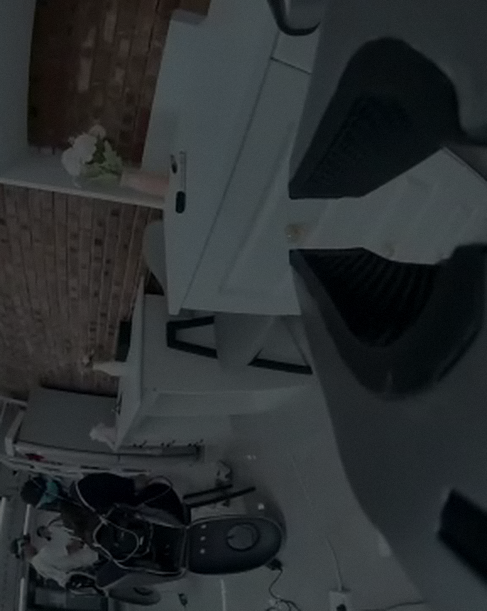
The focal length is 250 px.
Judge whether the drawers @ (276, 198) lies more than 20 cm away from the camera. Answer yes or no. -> Yes
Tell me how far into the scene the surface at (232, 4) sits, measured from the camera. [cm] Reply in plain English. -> It's 21.8 cm away.
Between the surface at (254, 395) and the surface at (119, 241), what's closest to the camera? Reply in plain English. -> Should be the surface at (119, 241).
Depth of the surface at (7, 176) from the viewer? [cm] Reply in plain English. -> It's 42.8 cm away.
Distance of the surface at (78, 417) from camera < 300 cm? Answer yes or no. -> Yes
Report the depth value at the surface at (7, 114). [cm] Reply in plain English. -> Depth: 36.0 cm.
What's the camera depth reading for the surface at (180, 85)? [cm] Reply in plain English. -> 55.5 cm, roughly.
